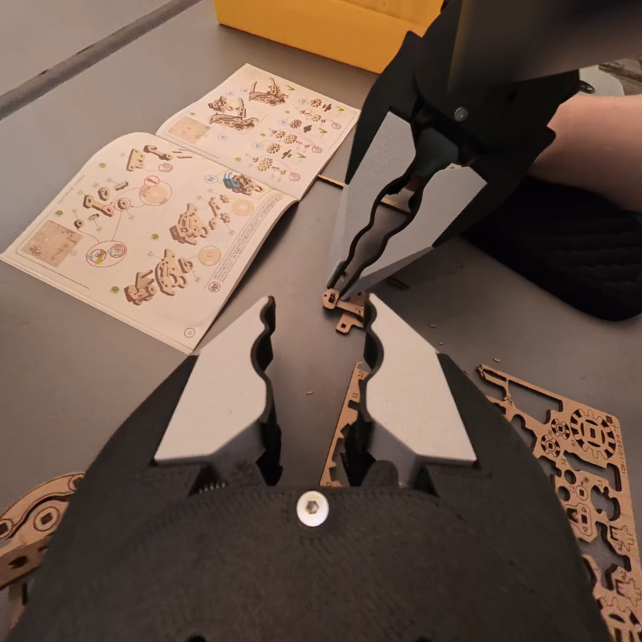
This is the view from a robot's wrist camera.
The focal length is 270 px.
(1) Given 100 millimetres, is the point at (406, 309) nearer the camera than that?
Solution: no
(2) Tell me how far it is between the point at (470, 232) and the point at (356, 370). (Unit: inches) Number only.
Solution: 6.4
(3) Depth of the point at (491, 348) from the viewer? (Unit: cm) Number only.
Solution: 19.4
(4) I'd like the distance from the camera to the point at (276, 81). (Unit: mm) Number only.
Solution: 293
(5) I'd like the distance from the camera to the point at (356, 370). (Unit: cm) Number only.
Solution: 16.8
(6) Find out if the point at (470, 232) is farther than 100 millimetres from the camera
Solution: yes
